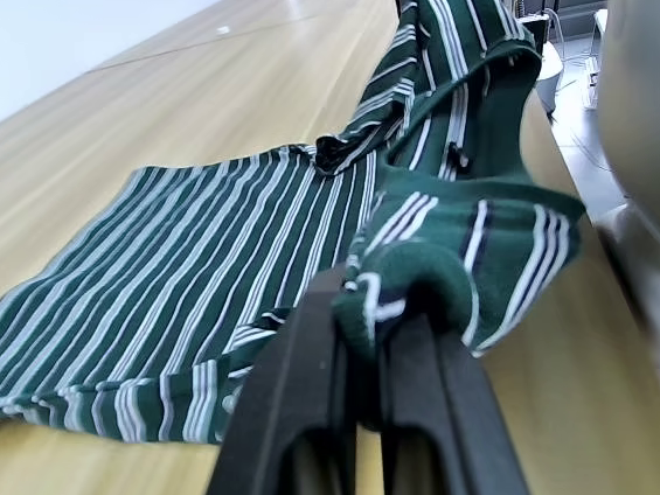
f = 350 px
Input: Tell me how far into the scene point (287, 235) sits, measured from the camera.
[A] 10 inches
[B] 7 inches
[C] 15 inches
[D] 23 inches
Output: A
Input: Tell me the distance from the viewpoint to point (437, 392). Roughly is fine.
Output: 2 inches
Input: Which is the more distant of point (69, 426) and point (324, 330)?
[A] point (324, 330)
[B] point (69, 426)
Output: B
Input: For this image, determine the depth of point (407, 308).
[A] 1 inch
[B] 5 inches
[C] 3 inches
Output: C
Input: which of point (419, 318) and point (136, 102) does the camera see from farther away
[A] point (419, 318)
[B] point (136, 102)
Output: B
